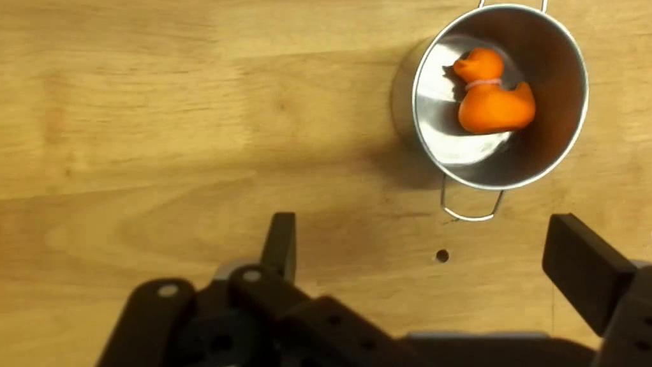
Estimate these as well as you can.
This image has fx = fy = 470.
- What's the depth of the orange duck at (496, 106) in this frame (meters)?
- 0.285 m
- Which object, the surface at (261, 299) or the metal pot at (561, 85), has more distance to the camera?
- The metal pot at (561, 85)
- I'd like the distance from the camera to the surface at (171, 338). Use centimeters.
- 9.4 cm
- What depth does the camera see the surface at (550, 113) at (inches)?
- 10.7 in
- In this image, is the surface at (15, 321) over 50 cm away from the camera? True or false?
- False
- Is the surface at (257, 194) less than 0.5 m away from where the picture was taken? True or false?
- True
